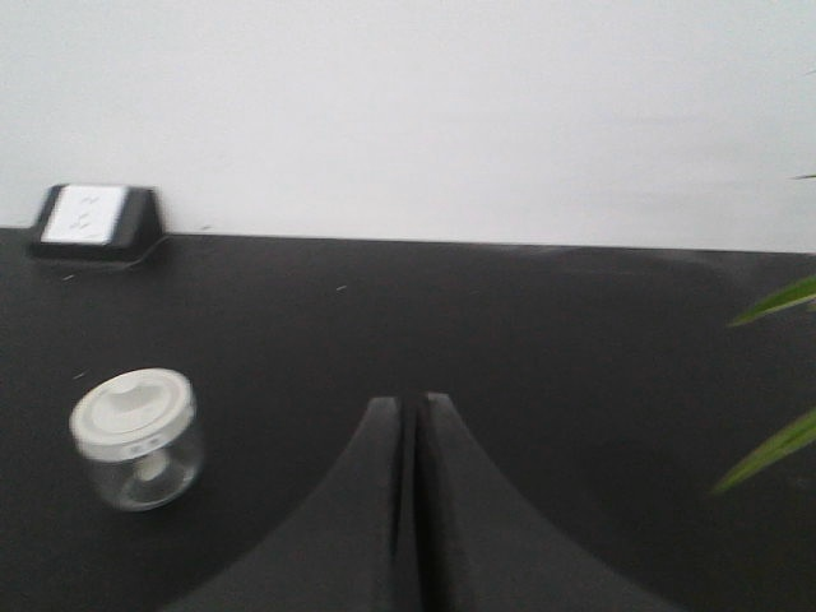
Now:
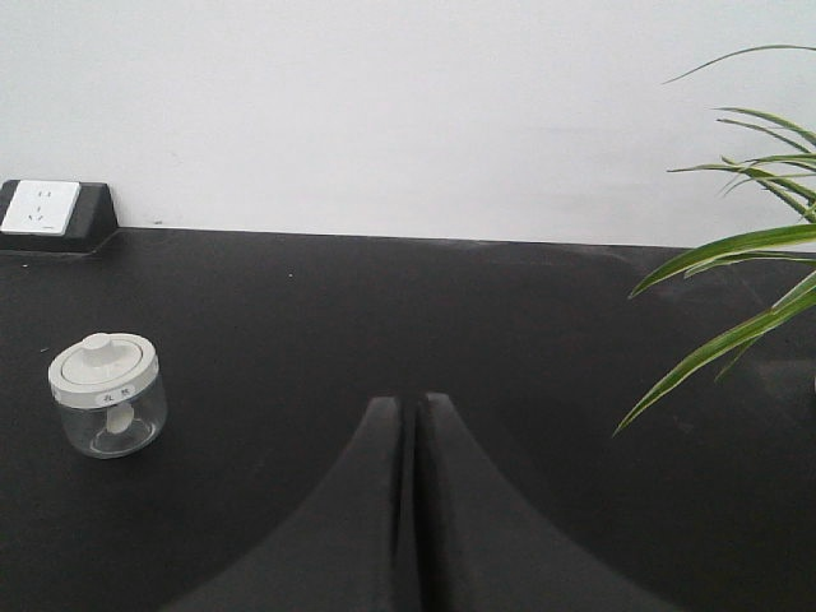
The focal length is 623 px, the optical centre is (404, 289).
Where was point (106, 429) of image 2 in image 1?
[137, 478]
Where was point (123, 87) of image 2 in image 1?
[165, 86]
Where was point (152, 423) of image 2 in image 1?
[187, 468]
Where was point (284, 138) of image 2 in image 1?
[336, 136]
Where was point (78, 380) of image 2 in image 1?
[106, 428]
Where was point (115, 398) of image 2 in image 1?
[143, 449]
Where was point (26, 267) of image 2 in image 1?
[69, 279]
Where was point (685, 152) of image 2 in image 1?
[797, 143]
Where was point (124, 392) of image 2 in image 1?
[153, 442]
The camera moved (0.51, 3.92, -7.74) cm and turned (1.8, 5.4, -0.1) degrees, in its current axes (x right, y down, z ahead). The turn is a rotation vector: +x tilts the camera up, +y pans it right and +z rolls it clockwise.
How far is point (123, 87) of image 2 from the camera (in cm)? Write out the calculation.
In image 1: (165, 86)
Lens distortion: small
Corrected for the turn = (165, 86) rotated by (-1.8, -5.4, 0.1) degrees = (98, 99)
Parallax in x = 98 - 123 = -25 px
Pixels from centre = 98 - 404 = -306 px
Depth = (focal length × move right - pixels from centre × move ahead) / parallax = (623 × 0.51 - (-306) × (-7.74)) / (-25) = (317.73 - 2368.44) / (-25) = -2050.71 / (-25) = 82.0 cm
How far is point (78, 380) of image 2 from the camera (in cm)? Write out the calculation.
In image 1: (106, 428)
Lens distortion: small
Corrected for the turn = (106, 428) rotated by (-1.8, -5.4, 0.1) degrees = (27, 456)
Parallax in y = 456 - 380 = 76 px
Pixels from centre = 456 - 289 = 167 px
Depth = (focal length × move down - pixels from centre × move ahead) / parallax = (623 × 3.92 - 167 × (-7.74)) / 76 = (2442.16 - (-1292.58)) / 76 = 3734.74 / 76 = 49.1 cm
